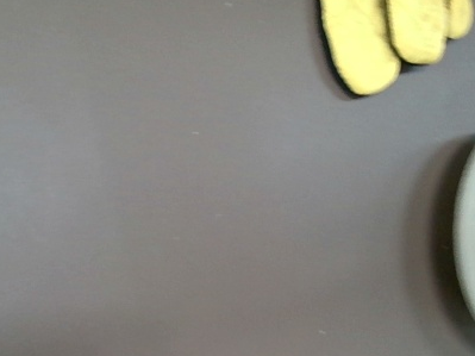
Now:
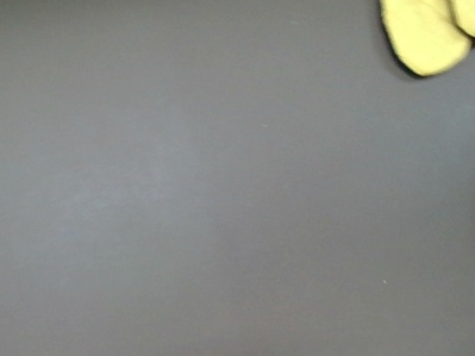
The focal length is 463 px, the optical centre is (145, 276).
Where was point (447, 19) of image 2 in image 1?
[382, 35]
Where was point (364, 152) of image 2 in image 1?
[303, 179]
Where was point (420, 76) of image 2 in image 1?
[356, 96]
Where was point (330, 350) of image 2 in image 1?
out of view
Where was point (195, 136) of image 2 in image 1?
[106, 139]
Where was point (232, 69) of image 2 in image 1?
[155, 52]
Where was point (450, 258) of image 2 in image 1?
[381, 303]
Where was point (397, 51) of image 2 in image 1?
[336, 63]
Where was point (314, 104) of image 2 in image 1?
[251, 112]
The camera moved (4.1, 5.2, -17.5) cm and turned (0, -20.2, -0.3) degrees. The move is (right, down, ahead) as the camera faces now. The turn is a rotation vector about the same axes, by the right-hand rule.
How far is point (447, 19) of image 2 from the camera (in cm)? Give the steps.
Match in image 1: (382, 35)
Lens distortion: small
Corrected for the turn = (382, 35) rotated by (0, 20.2, 0.3) degrees = (649, -38)
Disparity in x = 649 − 447 = 202 px
Pixels from centre = 649 − 145 = 504 px
Depth = (focal length × move right − pixels from centre × move ahead) ÷ disparity = (463 × 4.1 − 504 × (-17.5)) ÷ 202 = (1898.3 − (-8820)) ÷ 202 = 10718.3 ÷ 202 = 53.1 cm
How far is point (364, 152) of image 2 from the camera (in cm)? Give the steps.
Match in image 1: (303, 179)
Lens distortion: small
Corrected for the turn = (303, 179) rotated by (0, 20.2, 0.3) degrees = (521, 159)
Disparity in x = 521 − 364 = 157 px
Pixels from centre = 521 − 145 = 376 px
Depth = (focal length × move right − pixels from centre × move ahead) ÷ disparity = (463 × 4.1 − 376 × (-17.5)) ÷ 157 = (1898.3 − (-6580)) ÷ 157 = 8478.3 ÷ 157 = 54.0 cm
